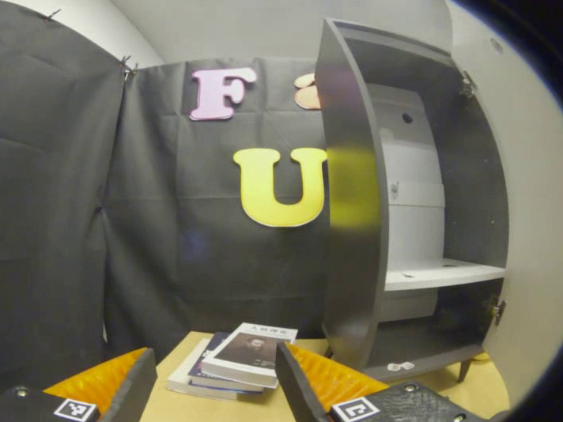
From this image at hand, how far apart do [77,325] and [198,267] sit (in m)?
0.485

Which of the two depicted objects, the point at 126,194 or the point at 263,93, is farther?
the point at 263,93

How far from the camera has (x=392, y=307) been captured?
24.16 inches

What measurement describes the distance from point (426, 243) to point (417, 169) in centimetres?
24.1

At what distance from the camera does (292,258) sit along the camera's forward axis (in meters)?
0.830

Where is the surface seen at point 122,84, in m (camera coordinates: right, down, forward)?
(-0.667, -0.699, 0.860)

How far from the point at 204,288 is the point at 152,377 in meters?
0.747

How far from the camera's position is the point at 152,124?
0.865 m

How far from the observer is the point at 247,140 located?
90.7 cm

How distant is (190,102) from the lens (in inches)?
35.93

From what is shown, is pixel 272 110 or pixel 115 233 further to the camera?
pixel 272 110

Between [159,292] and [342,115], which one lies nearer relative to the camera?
[342,115]

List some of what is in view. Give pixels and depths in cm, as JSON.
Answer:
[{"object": "books", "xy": [236, 355], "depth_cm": 46.5}]

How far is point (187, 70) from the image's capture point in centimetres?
94.0

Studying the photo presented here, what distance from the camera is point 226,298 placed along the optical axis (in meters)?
0.803

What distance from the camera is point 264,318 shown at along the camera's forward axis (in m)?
0.801

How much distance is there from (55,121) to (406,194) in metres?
1.103

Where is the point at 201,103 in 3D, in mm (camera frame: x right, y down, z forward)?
(-297, -511, 914)
